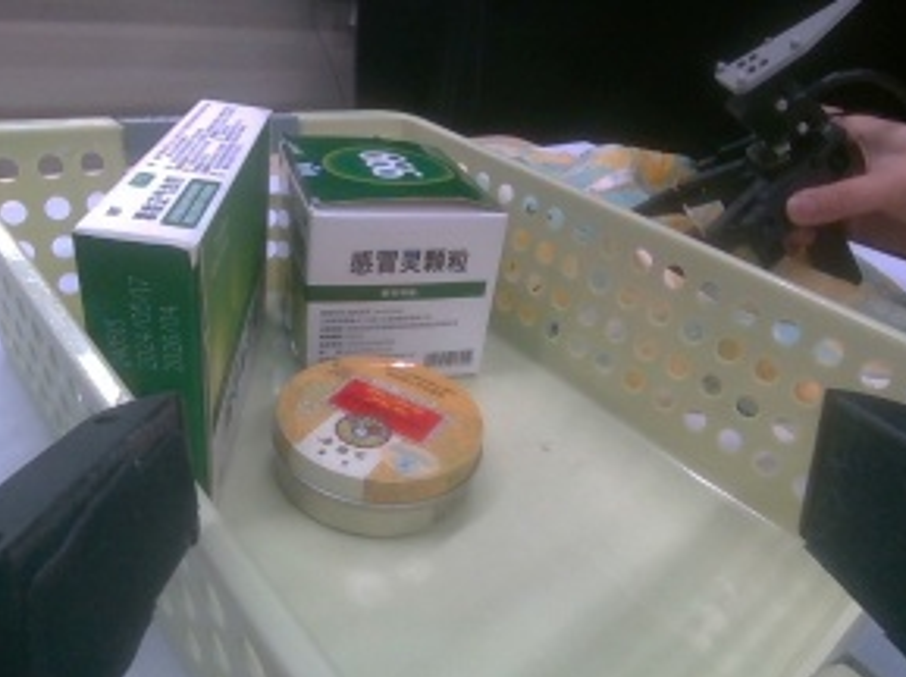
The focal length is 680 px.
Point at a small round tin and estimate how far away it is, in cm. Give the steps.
Position in the image: (380, 421)
Edge pixels: (277, 446), (481, 446)
Span in pixels = 481 - 277 = 204 px
Physical span: about 6.5 cm
Depth = focal length * physical span / span in pixels = 680 * 6.5 / 204 = 21.7 cm
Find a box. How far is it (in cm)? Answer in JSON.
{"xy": [170, 233], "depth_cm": 16.0}
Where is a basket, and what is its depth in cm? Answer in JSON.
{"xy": [609, 615], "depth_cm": 20.4}
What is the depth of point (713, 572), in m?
0.22
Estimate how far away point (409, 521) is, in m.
0.21
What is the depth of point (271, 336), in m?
0.30
